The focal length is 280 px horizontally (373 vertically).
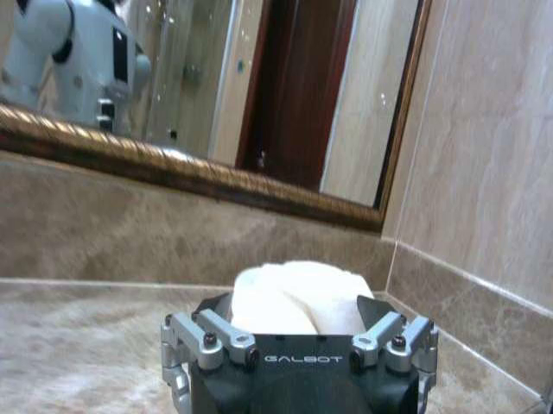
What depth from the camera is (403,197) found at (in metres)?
0.791

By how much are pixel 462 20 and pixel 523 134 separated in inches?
11.16

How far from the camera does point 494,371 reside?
54.6cm

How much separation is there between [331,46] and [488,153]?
661mm

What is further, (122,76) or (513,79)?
(122,76)

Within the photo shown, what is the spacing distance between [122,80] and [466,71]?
1.060m

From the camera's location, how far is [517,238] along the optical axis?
58.0 centimetres

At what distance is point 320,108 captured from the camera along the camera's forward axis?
3.642 ft

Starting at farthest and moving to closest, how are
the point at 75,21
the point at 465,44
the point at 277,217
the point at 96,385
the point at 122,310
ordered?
the point at 75,21 → the point at 465,44 → the point at 277,217 → the point at 122,310 → the point at 96,385

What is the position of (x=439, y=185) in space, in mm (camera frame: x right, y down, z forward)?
(413, -44, 721)

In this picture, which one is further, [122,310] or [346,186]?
[346,186]

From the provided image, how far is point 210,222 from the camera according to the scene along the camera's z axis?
0.498 metres

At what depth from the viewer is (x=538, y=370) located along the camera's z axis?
0.517 m

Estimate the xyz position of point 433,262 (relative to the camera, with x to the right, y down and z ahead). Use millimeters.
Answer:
(384, 101, 696)

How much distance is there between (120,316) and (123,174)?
0.157 m

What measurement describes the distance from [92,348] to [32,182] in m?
0.197

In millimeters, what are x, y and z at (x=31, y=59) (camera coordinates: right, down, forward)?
(-740, -336, 841)

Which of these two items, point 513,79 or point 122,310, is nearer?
point 122,310

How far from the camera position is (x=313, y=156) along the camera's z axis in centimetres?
111.3

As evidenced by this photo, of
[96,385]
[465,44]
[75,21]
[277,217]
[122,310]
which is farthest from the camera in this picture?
[75,21]

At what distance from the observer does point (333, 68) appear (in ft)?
3.574

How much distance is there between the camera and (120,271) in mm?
430

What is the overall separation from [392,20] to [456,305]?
657 mm
